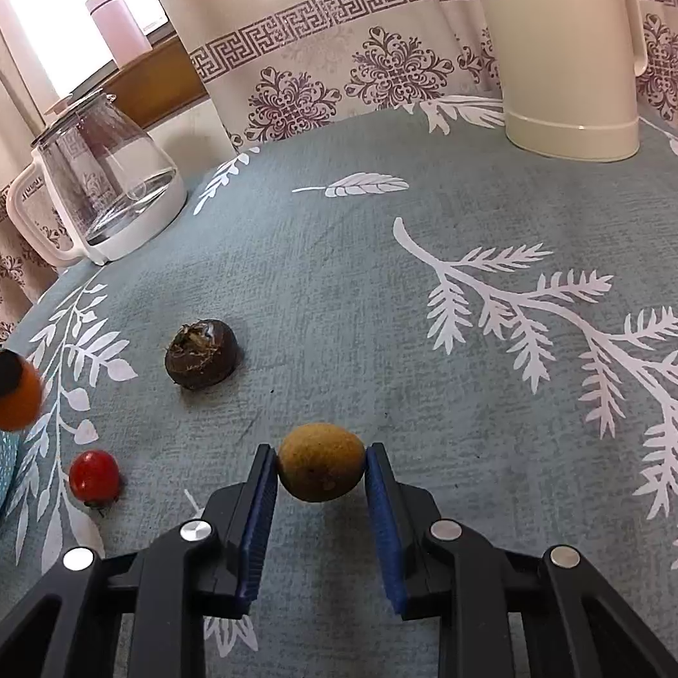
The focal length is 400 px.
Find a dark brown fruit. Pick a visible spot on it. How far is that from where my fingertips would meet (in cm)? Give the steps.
Where the fingertips would meet: at (324, 463), depth ≈ 12.9 cm
Dark brown fruit: at (203, 349), depth ≈ 19.3 cm
Ahead = object depth − fingertip depth = 19.3 − 12.9 = 6.4 cm
Right of the fingertips ≈ -6.0 cm
Down from the fingertips ≈ -3.9 cm
Total distance = √(ahead² + right² + down²) = √(6.4² + (-6.0)² + (-3.9)²) = 9.6 cm
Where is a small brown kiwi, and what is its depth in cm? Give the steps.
Position in the image: (318, 457)
Opposite edges: (278, 462), (364, 462)
Size in pixels = 364 − 278 = 86 px
Real size ≈ 2.6 cm
Distance = focal length × real size / size in pixels = 400 × 2.6 / 86 = 12.1 cm
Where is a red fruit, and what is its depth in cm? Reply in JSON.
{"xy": [93, 471], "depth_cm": 16.5}
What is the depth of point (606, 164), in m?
0.21
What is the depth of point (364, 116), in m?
0.41
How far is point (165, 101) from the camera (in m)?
0.50
